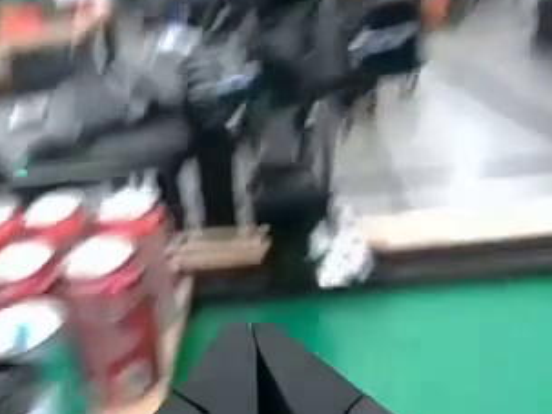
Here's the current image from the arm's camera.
- point x=30, y=310 distance from viewpoint: 0.35 metres
- camera-to-point x=443, y=197 distance: 2.87 metres
- sensor-to-point x=447, y=201 distance: 2.82 metres
- Euclidean point x=443, y=197–point x=82, y=110: 2.05 metres
